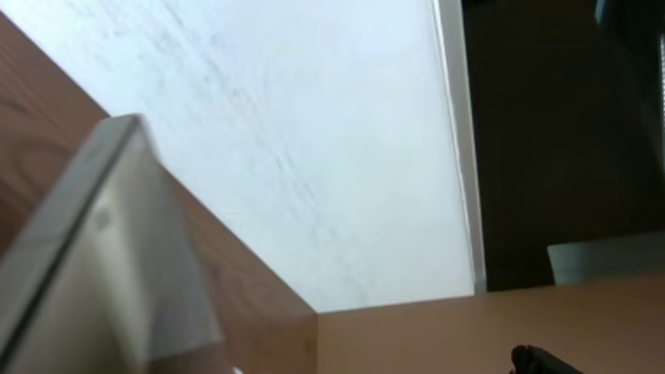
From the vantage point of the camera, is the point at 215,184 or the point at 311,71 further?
the point at 215,184

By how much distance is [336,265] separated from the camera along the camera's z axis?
2.843 feet

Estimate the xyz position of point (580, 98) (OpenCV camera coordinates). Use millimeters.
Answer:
(584, -208, 1119)

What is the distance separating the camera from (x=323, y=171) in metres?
0.616

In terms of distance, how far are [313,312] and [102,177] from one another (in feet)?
3.371

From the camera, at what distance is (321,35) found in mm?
436

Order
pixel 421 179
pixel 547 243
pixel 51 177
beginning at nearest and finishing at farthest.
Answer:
1. pixel 51 177
2. pixel 421 179
3. pixel 547 243

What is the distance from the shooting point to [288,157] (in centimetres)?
58.7

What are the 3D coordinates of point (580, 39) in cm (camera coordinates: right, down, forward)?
(63.2, -37.6, 121.5)

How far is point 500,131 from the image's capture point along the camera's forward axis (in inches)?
44.87

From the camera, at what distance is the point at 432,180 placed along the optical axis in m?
0.638

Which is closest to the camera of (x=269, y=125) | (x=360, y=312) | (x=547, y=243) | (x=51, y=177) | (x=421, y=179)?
(x=51, y=177)

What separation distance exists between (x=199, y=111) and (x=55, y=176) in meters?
0.160

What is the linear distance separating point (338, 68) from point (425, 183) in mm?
240

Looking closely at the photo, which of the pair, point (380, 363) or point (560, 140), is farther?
point (560, 140)

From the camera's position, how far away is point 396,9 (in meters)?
0.416

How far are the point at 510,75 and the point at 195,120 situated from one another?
0.953 metres

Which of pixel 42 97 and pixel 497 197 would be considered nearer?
pixel 42 97

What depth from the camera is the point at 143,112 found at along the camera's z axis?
0.513 metres

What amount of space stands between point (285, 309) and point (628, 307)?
0.644 m

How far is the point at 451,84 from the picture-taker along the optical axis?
497 millimetres

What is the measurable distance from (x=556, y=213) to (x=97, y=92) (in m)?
0.875

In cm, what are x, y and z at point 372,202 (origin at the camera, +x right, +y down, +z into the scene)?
(5.7, 2.2, 68.1)
